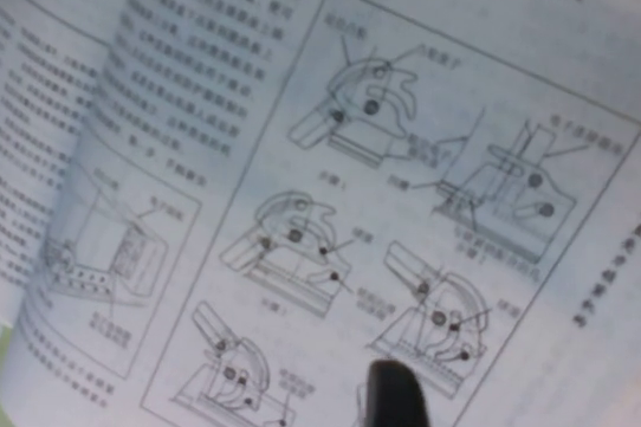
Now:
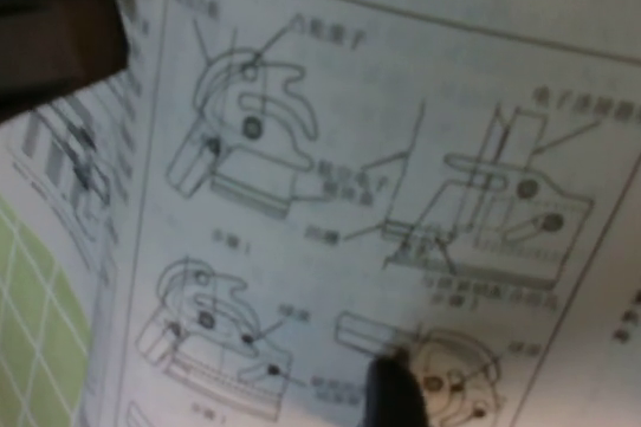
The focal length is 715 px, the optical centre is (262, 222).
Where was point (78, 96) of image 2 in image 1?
out of view
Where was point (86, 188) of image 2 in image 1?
out of view
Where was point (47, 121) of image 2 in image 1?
out of view
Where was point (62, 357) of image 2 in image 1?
out of view
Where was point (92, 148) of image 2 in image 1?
out of view
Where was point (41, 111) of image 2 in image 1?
out of view
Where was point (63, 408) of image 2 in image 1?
out of view
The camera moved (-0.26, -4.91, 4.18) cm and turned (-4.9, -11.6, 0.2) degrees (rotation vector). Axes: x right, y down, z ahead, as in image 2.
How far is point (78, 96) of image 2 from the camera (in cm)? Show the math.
In image 1: out of view, so can't triangulate
Depth by eye ≈ 27.1 cm
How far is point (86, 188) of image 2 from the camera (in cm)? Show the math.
In image 1: out of view, so can't triangulate
Depth by eye ≈ 26.9 cm
